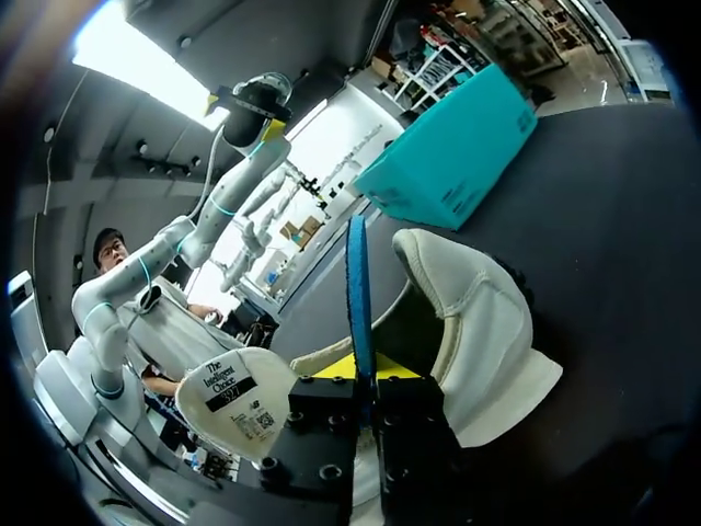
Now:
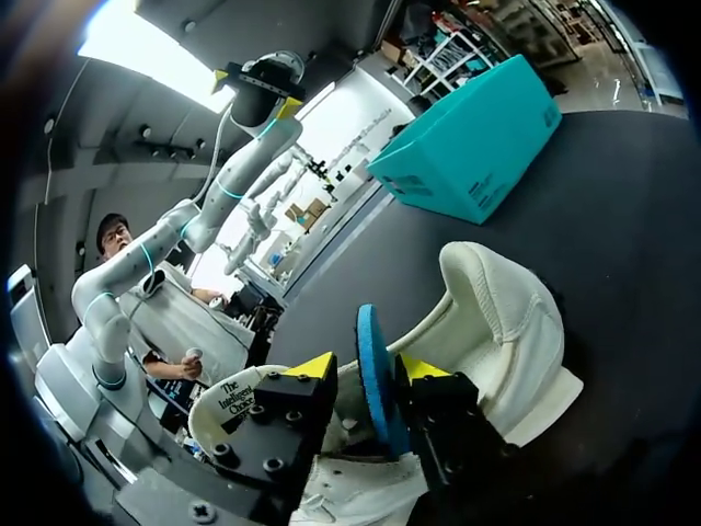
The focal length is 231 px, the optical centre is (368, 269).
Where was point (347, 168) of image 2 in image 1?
[340, 185]
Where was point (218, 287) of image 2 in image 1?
[213, 304]
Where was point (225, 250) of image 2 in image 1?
[220, 267]
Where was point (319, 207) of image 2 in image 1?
[313, 225]
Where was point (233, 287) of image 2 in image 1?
[230, 305]
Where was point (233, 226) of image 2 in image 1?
[229, 244]
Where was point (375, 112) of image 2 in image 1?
[366, 128]
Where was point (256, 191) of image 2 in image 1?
[250, 208]
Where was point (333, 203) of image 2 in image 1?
[327, 220]
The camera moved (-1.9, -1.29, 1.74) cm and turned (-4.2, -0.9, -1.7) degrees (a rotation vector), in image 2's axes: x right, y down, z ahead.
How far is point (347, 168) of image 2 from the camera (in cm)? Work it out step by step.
In image 1: (340, 185)
Lens distortion: too large to triangulate
Depth ~ 363.3 cm
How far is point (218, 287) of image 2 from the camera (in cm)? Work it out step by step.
In image 1: (213, 304)
Lens distortion: too large to triangulate
Depth ~ 467.8 cm
